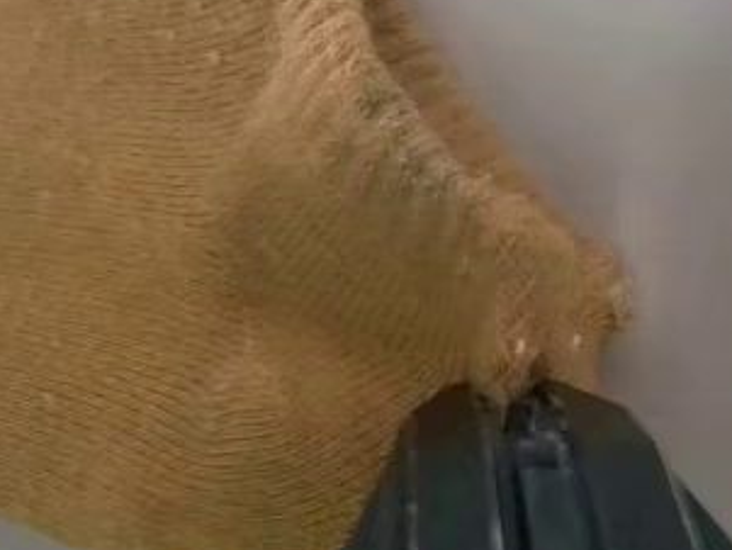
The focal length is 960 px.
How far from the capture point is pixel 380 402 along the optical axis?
98 millimetres

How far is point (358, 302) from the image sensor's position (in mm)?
99

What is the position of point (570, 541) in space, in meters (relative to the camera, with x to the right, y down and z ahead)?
(0.015, 0.019, 0.067)

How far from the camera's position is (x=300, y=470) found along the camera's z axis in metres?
0.099

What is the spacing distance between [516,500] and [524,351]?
0.070 feet

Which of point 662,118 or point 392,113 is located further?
point 662,118

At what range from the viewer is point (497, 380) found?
0.294ft

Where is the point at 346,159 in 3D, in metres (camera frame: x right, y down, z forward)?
(-0.002, -0.011, 0.096)

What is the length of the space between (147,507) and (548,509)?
0.053 m

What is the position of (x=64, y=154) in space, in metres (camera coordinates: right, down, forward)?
(-0.038, -0.015, 0.122)

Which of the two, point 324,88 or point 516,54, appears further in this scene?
point 516,54

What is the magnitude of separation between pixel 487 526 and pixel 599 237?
5.9 cm

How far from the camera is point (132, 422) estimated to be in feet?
0.355

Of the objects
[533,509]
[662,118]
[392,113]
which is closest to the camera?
[533,509]

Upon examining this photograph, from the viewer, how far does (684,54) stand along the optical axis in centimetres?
11.9

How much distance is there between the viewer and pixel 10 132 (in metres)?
0.126

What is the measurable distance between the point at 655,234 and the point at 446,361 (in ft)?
0.118

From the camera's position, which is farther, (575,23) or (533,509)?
(575,23)

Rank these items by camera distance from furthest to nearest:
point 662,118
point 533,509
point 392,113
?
point 662,118, point 392,113, point 533,509

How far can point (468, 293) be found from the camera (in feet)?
0.303

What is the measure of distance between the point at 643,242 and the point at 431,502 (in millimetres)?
58

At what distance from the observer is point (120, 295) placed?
114mm

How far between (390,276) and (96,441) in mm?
41
